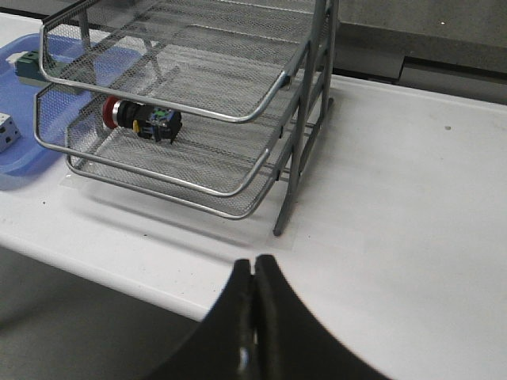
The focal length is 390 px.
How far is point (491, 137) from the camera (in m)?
0.56
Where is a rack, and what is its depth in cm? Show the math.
Position in the image: (185, 41)
Edges: (36, 101), (324, 118)
Apparent span = √((324 - 36)² + (118 - 101)²) = 289 px
Actual span ≈ 36.4 cm
Distance from the camera = focal length × actual span / apparent span = 390 × 36.4 / 289 = 49.1 cm
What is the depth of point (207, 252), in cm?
43.0
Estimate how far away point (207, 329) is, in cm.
7.6
